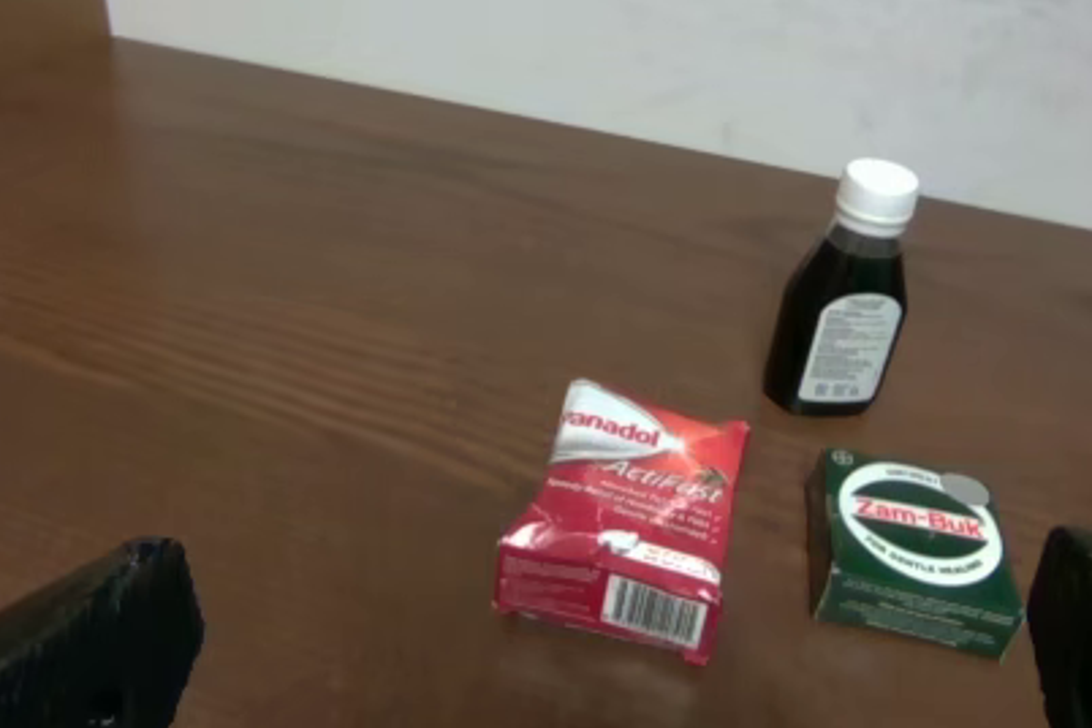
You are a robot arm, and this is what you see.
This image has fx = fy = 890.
Of the red Panadol packet and the white cap at x=878, y=186, which is smaller once you account for perspective?
the white cap
Keeping the white cap at x=878, y=186 where it is, which way must the red Panadol packet be moved to reach it, right or left?
right
Down or up in the picture: which way must the green Zam-Buk box at x=908, y=563 go to end up at the white cap at x=878, y=186?
up
left or right: which way does the red Panadol packet go to reach the green Zam-Buk box at x=908, y=563?
right
Which way does the white cap at x=878, y=186 have to go in the picture to reach the red Panadol packet? Up or down?
down
